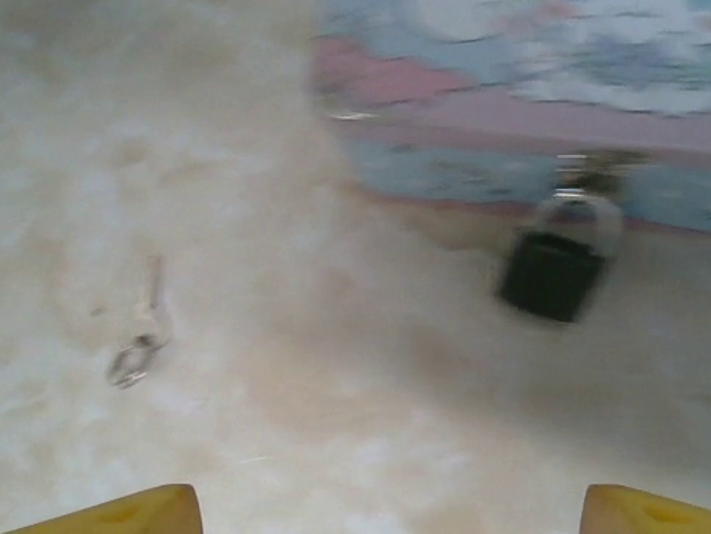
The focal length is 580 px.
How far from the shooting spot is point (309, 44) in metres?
0.256

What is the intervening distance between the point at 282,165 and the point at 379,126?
0.288 ft

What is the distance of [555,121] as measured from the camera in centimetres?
15.5

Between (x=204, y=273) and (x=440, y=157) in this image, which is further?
(x=204, y=273)

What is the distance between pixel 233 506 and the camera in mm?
214

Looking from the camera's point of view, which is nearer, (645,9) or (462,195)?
(645,9)

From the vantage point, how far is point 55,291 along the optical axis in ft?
0.801

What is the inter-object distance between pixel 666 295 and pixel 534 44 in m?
0.110

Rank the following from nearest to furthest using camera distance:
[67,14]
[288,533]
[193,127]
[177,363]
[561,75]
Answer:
[561,75], [288,533], [177,363], [193,127], [67,14]

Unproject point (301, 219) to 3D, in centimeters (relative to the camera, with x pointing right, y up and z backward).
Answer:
(-2.1, 1.9, -23.7)

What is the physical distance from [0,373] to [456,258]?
0.189 metres

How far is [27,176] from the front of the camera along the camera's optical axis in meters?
0.259

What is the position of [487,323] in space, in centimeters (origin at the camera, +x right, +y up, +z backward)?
(5.0, -2.2, -21.7)

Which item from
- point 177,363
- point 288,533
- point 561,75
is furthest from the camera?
point 177,363

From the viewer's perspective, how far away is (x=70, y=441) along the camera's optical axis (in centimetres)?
22.8

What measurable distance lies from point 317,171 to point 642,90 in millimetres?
128

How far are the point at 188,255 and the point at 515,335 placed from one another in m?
0.134

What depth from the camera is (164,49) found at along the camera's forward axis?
266 mm

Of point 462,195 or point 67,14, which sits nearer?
point 462,195

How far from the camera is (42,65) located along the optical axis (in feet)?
0.893

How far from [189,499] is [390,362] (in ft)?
0.444

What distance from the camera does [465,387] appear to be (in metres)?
0.213

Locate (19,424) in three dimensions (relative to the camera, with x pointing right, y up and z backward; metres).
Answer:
(-0.133, -0.062, -0.232)
